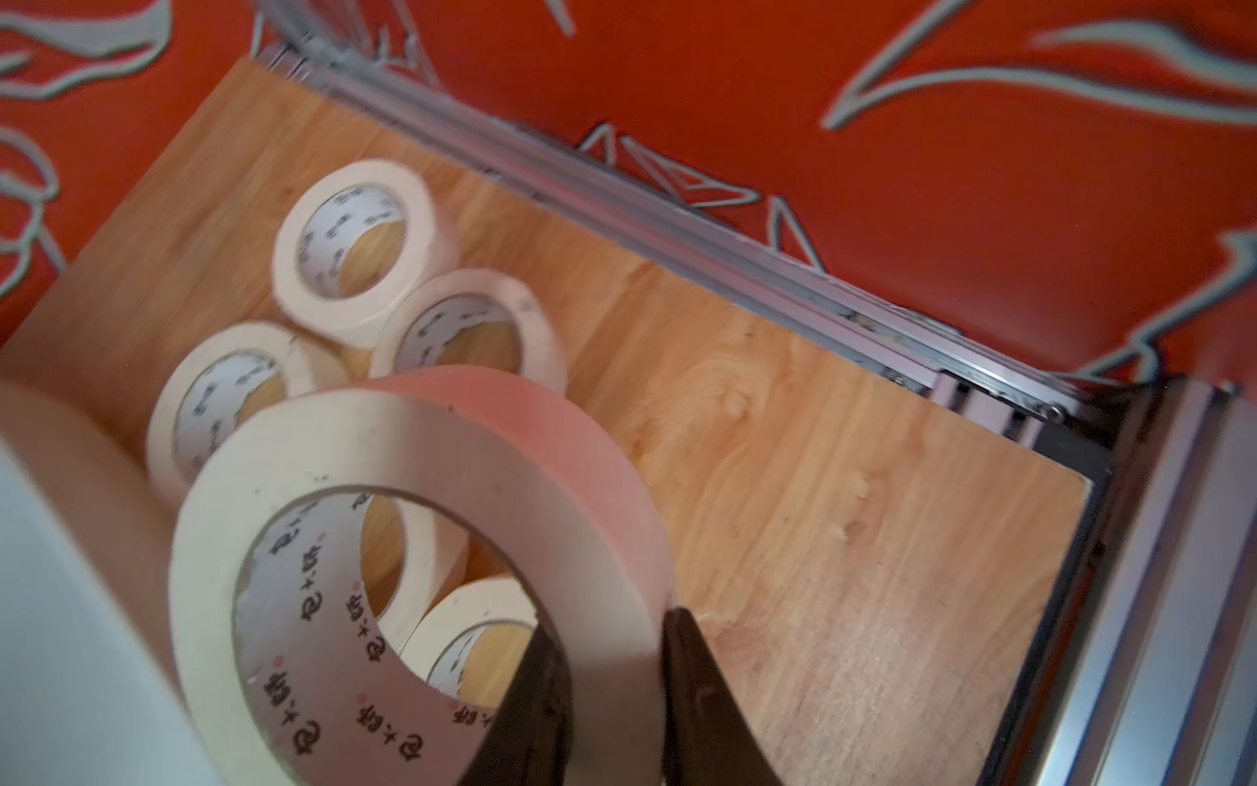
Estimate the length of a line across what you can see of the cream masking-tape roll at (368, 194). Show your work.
Actual size ~ 11.9 cm
Edges: (290, 317), (425, 184)
Size in pixels = sqrt((425 - 290)**2 + (317 - 184)**2) = 190 px
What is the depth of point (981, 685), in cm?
21.2
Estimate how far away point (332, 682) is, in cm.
11.2
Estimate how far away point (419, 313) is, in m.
0.274
